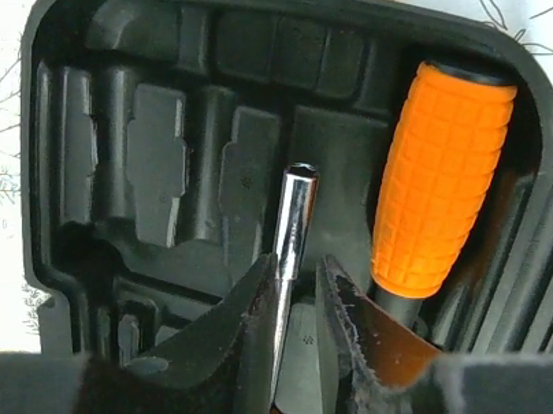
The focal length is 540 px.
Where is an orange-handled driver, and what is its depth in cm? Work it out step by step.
Pixel: (451, 130)
Edge pixels: (383, 179), (478, 210)
Size in the image = sqrt((478 - 383)^2 + (210 - 179)^2) = 100 px
True size ≈ 2.4 cm
Depth = focal length * true size / size in the image = 540 * 2.4 / 100 = 13.0 cm
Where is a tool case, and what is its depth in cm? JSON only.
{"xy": [174, 92], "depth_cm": 15.1}
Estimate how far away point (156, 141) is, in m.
0.158
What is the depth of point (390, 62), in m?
0.133
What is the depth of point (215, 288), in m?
0.173
